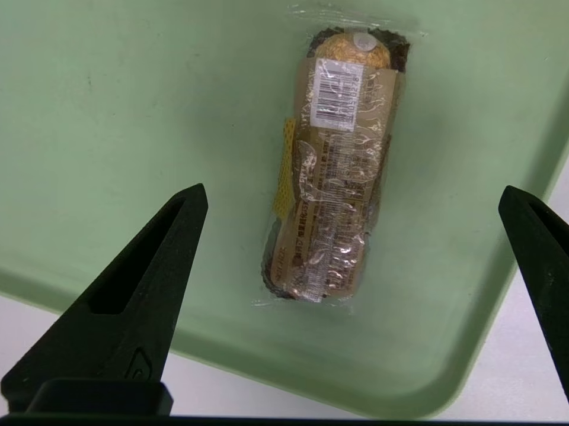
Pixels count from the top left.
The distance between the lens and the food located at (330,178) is 15.3 centimetres.
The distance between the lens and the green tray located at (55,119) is 20.7 centimetres.
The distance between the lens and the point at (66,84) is 20.2 centimetres.
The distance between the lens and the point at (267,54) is 17.9 centimetres.
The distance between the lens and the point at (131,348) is 7.3 centimetres.
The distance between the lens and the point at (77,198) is 21.5 centimetres.
